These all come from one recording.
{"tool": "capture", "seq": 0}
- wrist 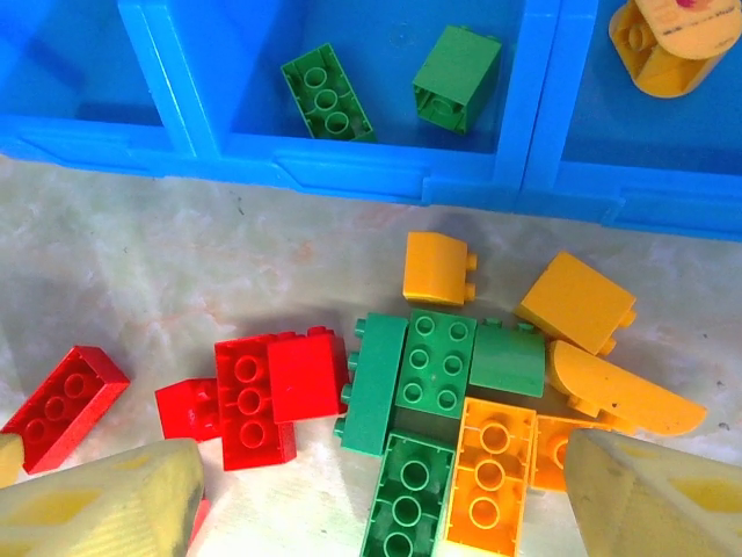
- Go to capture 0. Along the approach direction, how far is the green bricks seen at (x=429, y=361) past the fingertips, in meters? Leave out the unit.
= 0.109
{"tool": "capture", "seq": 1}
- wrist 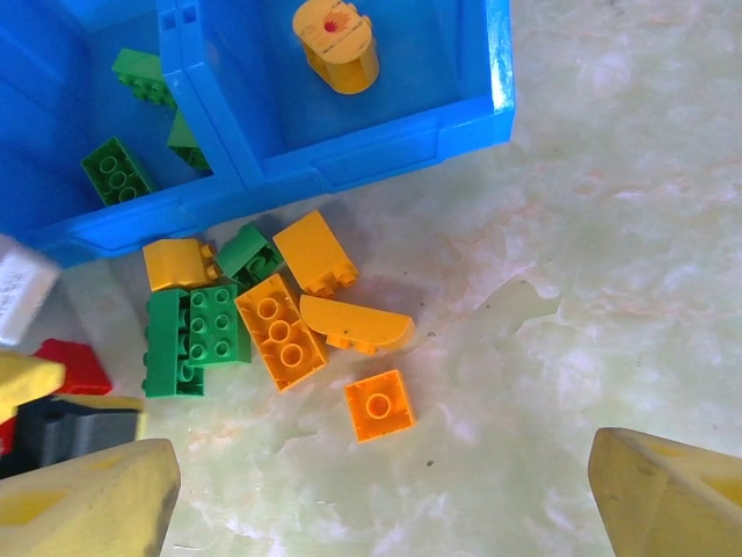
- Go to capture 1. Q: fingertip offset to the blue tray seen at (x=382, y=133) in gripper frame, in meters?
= right by 0.003, then up by 0.041, then forward by 0.188
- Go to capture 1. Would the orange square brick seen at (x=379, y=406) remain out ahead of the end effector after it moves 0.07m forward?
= yes
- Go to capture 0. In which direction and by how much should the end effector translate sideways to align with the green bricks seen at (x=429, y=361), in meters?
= right by 0.024
